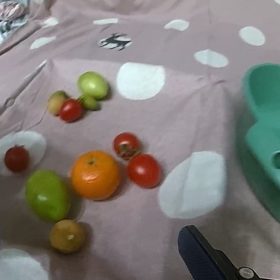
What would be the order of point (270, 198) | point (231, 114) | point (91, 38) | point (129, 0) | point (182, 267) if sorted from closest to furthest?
1. point (182, 267)
2. point (270, 198)
3. point (231, 114)
4. point (91, 38)
5. point (129, 0)

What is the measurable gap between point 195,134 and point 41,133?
7.21 inches

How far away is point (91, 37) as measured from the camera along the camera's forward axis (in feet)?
1.471

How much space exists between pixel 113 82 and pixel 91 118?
7.2cm

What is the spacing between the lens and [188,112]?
0.827 ft

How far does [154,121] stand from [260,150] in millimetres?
140

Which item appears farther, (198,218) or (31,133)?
(31,133)

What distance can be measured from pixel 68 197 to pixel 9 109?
0.174 m

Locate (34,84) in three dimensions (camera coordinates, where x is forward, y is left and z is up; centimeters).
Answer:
(29.2, 15.5, 8.7)

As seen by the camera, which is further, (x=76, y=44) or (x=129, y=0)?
(x=129, y=0)

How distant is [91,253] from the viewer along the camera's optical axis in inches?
5.80

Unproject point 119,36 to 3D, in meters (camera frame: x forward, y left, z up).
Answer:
(0.457, 0.034, 0.238)

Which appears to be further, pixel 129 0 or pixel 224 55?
pixel 129 0

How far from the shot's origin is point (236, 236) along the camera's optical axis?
5.94 inches

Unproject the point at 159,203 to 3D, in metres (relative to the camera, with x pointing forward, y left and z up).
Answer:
(0.179, -0.018, -0.053)

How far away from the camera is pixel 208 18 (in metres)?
0.488

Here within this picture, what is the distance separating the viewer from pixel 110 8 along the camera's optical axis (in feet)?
1.829

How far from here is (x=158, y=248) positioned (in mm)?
146

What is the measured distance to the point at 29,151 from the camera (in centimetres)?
22.8

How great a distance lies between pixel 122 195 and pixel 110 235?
40 millimetres

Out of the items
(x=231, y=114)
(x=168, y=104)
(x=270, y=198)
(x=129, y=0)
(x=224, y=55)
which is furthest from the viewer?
(x=129, y=0)

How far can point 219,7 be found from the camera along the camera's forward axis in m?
0.476

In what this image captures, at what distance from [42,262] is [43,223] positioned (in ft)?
0.184
